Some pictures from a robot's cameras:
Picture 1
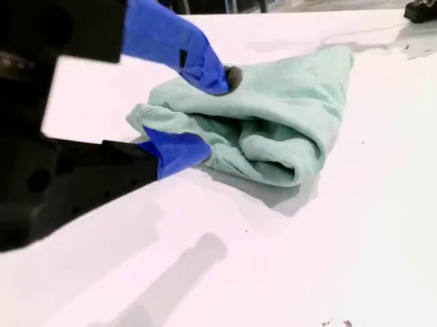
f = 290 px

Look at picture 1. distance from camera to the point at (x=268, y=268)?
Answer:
Somewhere near 123 mm.
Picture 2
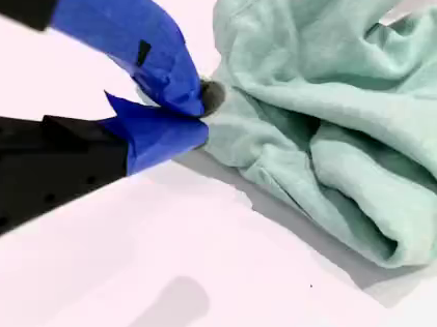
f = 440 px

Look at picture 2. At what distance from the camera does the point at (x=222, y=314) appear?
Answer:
It's about 128 mm away.
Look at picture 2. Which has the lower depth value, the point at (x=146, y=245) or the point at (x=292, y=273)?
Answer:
Going with the point at (x=292, y=273).
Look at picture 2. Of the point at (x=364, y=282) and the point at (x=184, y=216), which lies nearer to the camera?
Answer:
Should be the point at (x=364, y=282).
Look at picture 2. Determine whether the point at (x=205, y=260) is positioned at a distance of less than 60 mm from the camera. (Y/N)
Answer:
N
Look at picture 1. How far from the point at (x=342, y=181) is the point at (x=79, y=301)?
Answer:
Roughly 136 mm.
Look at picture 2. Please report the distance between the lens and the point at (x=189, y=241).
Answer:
Approximately 153 mm.
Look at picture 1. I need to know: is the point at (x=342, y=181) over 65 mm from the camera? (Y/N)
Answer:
Y
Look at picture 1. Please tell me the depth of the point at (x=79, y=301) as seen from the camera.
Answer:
Roughly 123 mm.
